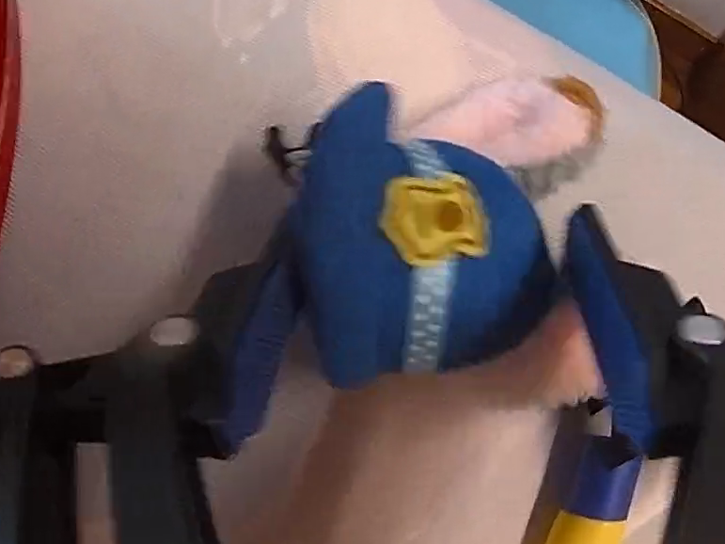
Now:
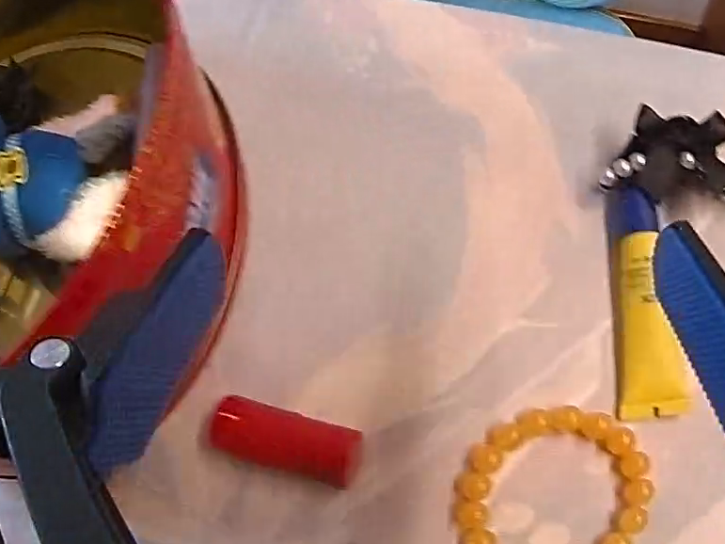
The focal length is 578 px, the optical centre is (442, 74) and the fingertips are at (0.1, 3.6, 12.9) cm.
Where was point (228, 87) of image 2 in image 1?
[36, 4]
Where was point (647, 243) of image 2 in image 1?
[598, 538]
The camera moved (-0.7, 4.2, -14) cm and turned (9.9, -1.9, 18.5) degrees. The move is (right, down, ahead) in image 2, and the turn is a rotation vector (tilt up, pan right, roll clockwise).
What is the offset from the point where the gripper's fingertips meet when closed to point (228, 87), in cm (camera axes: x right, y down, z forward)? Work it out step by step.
Same point in image 1: (36, 4)
Lens distortion: too large to triangulate
Estimated depth ≈ 30.2 cm
Right of the camera ≈ -11.8 cm
Down from the camera ≈ 0.7 cm
Offset = (right, down, depth) - fingertips = (-11.8, 0.7, 30.2) - (0.1, 3.6, 12.9) = (-11.9, -2.9, 17.3) cm
Between the fingers? no
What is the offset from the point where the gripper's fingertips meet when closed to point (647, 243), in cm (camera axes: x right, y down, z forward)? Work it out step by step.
Same point in image 1: (598, 538)
Lens distortion: too large to triangulate
Estimated depth ≈ 22.2 cm
Right of the camera ≈ 8.5 cm
Down from the camera ≈ 7.0 cm
Offset = (right, down, depth) - fingertips = (8.5, 7.0, 22.2) - (0.1, 3.6, 12.9) = (8.4, 3.4, 9.3) cm
Between the fingers? no
